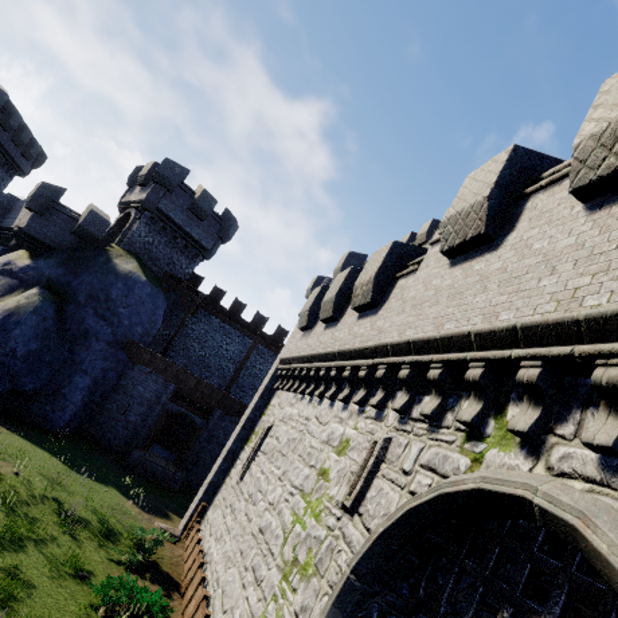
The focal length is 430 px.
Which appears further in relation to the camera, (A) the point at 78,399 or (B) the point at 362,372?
(A) the point at 78,399

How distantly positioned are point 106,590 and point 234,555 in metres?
3.16

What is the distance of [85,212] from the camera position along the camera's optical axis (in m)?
26.7

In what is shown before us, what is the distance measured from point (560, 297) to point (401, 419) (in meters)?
3.62

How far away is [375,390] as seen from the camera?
9.48m

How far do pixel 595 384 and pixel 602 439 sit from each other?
0.55 metres

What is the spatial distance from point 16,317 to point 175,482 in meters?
11.5

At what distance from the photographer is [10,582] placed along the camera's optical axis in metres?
9.20

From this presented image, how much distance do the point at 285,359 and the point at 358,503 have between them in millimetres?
10859

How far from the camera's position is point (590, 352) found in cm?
431

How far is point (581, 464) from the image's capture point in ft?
13.5

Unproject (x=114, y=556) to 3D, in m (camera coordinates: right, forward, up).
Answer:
(-5.94, 12.63, -7.61)

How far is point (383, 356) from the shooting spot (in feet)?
29.8

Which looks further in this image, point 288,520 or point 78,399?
point 78,399

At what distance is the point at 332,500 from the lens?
26.7 feet

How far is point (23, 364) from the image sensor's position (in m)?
20.5

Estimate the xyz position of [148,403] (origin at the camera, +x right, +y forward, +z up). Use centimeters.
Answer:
(-925, 2452, -554)

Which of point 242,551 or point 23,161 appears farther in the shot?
point 23,161

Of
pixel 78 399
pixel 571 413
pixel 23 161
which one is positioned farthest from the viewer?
pixel 23 161

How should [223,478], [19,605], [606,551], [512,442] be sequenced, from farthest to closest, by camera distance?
1. [223,478]
2. [19,605]
3. [512,442]
4. [606,551]

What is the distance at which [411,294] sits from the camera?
30.8ft

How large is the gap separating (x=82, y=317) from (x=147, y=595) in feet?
56.0

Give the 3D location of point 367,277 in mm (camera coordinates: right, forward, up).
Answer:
(1563, 11550, 795)
